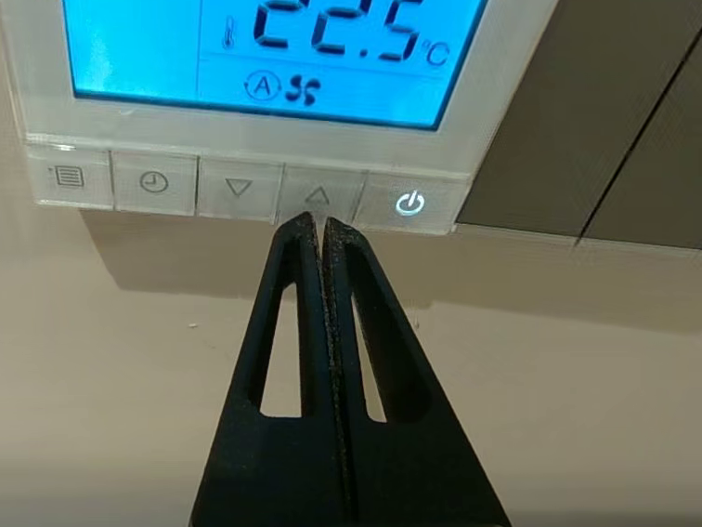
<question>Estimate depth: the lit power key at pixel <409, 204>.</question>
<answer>About 4.9 in</answer>
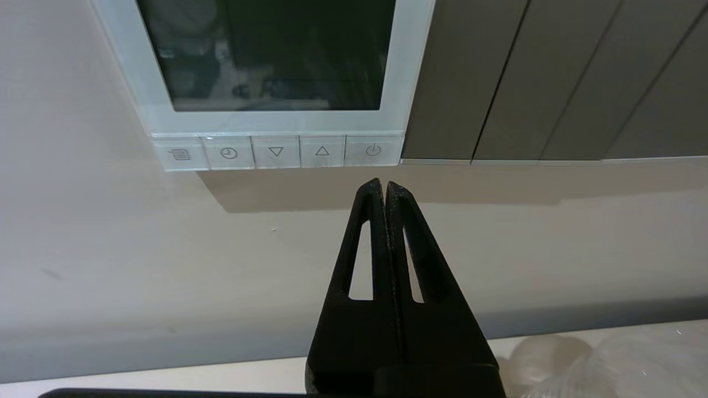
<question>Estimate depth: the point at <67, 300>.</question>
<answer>About 8.5 in</answer>
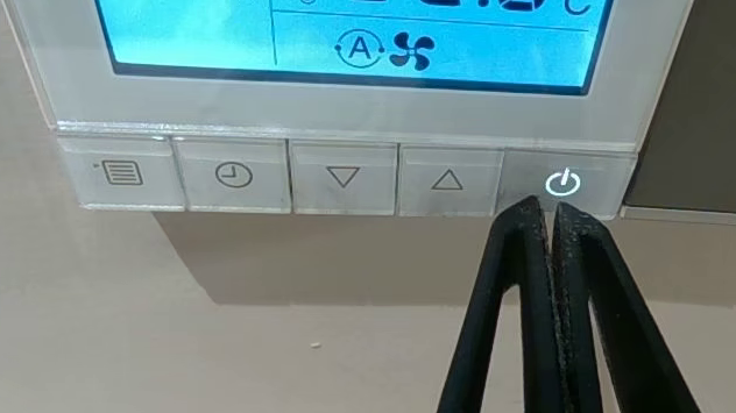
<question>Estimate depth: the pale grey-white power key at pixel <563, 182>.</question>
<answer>About 4.6 in</answer>
